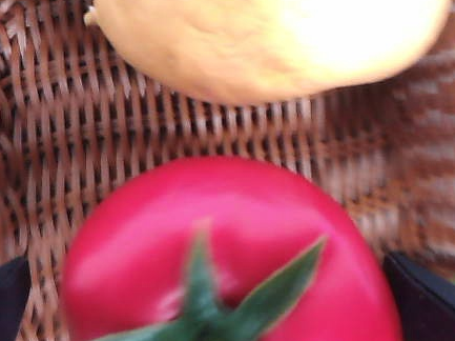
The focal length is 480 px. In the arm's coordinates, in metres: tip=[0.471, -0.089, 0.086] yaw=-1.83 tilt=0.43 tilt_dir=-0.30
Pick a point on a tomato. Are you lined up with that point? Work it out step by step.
Tomato: pixel (227, 291)
Where the gripper would land: (212, 268)
Offset right in the picture ≈ 0.003 m
Offset up in the picture ≈ 0.000 m
Picture right, in the arm's axes = (cos(yaw), sin(yaw)) = (cos(-1.83), sin(-1.83)) = (-0.256, -0.967)
Picture up, in the arm's axes = (-sin(yaw), cos(yaw)) = (0.967, -0.256)
Move = offset right × picture right + offset up × picture up = 0.003 × (-0.256, -0.967) + 0.000 × (0.967, -0.256) = (-0.001, -0.003) m
Goal = tip + move = (0.471, -0.089) + (-0.001, -0.003) = (0.470, -0.092) m
Distance to move = √((-0.001)² + (-0.003)²) = 0.003 m
Lined up (within 0.02 m)? 0.003 < 0.02, so yes
